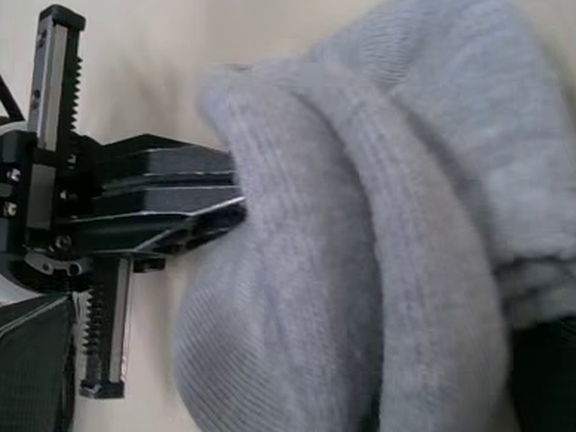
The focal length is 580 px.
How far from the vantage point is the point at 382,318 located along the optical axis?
0.242 feet

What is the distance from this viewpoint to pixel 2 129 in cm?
17.1

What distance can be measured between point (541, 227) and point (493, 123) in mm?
17

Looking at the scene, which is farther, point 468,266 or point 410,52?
point 410,52

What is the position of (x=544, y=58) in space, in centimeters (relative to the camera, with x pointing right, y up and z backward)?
(3.7, 2.3, -8.7)

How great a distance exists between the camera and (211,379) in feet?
0.365

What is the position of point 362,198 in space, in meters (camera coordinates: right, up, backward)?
(0.010, 0.002, -0.078)

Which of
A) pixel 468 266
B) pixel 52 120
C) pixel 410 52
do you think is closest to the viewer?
pixel 468 266

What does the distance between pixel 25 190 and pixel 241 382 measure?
93 mm

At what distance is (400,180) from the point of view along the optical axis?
73mm

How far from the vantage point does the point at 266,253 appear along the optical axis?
7.7cm

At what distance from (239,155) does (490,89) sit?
0.128ft

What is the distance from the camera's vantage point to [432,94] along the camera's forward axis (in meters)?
0.098

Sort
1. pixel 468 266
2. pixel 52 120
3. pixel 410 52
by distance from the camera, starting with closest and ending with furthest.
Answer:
pixel 468 266, pixel 410 52, pixel 52 120

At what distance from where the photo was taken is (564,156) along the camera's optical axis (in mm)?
83

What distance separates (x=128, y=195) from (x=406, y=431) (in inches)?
4.48

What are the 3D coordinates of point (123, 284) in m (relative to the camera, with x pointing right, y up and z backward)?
(-0.052, -0.022, -0.181)

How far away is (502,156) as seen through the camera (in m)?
0.087

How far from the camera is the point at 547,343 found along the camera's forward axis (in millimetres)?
80

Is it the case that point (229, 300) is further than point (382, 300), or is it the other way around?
point (229, 300)

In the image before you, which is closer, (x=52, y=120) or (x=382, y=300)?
(x=382, y=300)

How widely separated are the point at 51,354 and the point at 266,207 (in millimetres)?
40
